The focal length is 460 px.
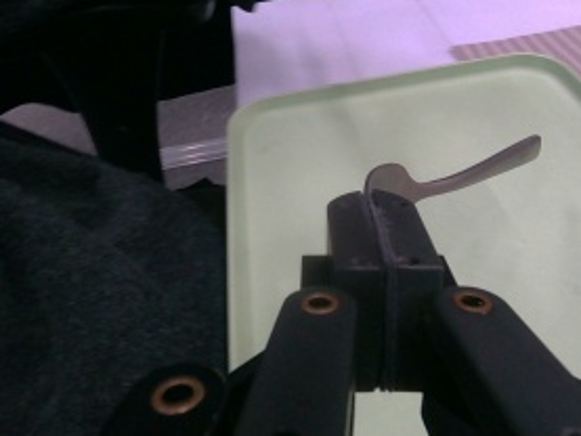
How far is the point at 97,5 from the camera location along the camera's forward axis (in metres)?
0.370

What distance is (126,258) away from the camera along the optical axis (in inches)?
9.92

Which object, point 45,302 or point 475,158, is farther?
point 475,158

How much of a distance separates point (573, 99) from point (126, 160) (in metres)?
0.432

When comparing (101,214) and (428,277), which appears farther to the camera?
(101,214)

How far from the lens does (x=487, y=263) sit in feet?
0.792

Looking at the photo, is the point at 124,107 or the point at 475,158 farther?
the point at 124,107

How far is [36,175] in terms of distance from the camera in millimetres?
336

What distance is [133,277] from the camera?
24.4 cm

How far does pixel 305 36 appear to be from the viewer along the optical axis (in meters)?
0.448

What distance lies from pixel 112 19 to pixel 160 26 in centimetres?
3.7

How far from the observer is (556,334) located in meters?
0.209

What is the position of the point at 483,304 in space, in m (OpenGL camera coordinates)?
(0.032, -0.015, -0.074)

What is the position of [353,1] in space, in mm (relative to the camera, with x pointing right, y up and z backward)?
(69, 237, -486)

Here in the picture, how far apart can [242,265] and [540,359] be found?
8.58 inches

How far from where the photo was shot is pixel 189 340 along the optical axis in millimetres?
232

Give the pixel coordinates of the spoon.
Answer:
(454, 177)

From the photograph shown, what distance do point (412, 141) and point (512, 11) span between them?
222 mm
